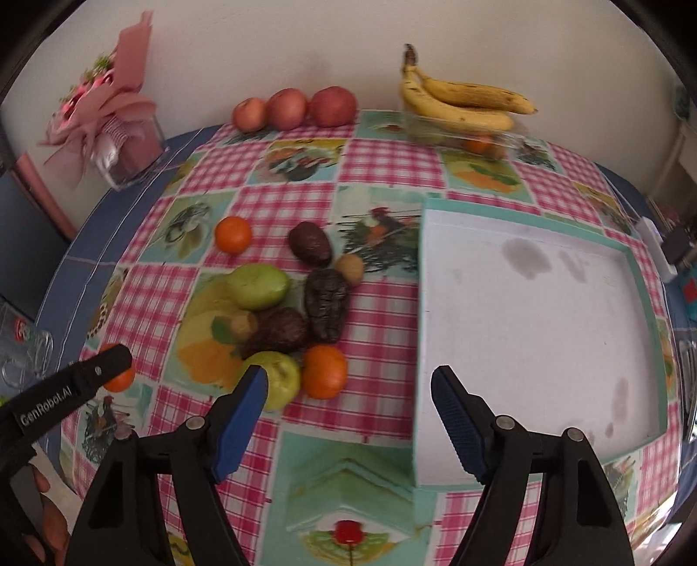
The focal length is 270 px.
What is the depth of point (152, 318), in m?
0.22
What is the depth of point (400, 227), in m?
0.25
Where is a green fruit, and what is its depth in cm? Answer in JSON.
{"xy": [257, 285], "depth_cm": 19.0}
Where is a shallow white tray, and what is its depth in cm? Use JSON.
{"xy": [538, 311], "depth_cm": 18.9}
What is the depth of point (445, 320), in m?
0.20
